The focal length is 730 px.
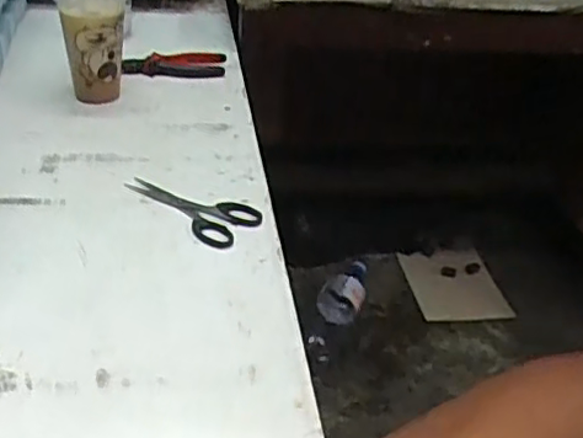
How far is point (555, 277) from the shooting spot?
152.0cm

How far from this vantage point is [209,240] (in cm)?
68.7

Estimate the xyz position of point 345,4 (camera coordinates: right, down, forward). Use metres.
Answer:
(0.080, -0.320, 1.073)

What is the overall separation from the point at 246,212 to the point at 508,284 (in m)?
1.107

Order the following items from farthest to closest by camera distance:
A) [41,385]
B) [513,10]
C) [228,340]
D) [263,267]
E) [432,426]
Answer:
[513,10] > [263,267] > [228,340] > [41,385] > [432,426]

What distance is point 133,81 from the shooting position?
3.188ft

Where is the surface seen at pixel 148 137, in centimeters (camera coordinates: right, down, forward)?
(-16.7, -9.5, 83.5)

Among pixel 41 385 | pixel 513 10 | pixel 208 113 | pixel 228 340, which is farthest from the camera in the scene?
pixel 513 10

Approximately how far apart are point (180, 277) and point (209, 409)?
0.156 meters

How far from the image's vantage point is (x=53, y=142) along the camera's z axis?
2.658 ft

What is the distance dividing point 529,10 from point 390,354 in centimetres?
71.3

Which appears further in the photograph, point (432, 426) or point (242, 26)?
point (242, 26)

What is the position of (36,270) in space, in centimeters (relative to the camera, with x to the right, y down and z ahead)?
(-22.5, 4.5, 63.4)

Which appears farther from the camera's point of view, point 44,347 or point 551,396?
point 44,347

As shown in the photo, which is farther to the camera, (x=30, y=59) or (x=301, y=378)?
(x=30, y=59)

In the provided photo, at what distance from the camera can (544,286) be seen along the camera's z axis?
62.09 inches

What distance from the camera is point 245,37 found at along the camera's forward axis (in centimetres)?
109.3

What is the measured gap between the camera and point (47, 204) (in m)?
0.725

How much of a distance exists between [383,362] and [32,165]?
89.8cm

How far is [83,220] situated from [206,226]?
120mm

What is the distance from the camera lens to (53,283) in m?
0.628

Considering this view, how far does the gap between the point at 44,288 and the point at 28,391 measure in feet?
0.400

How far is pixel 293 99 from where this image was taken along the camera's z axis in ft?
3.988
